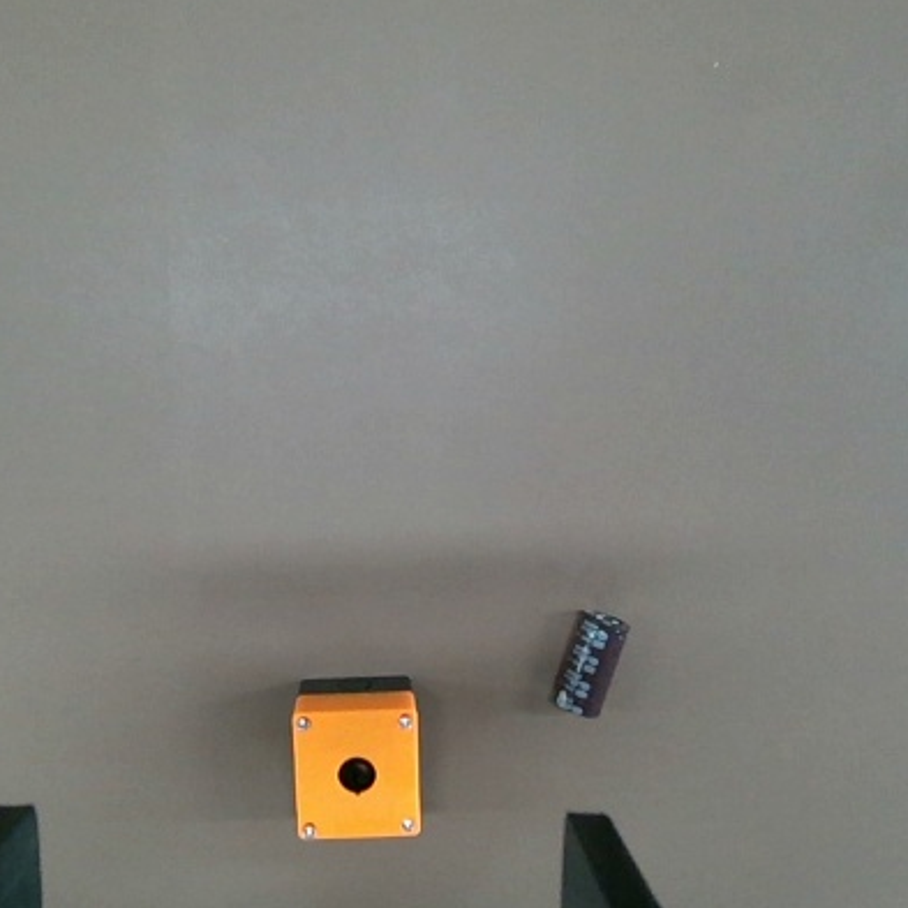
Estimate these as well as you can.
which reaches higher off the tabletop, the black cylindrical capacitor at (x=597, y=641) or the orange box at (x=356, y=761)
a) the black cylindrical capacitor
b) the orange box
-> b)
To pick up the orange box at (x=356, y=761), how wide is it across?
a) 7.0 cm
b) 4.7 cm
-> a)
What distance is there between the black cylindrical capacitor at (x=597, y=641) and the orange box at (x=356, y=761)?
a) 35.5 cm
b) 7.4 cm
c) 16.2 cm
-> c)
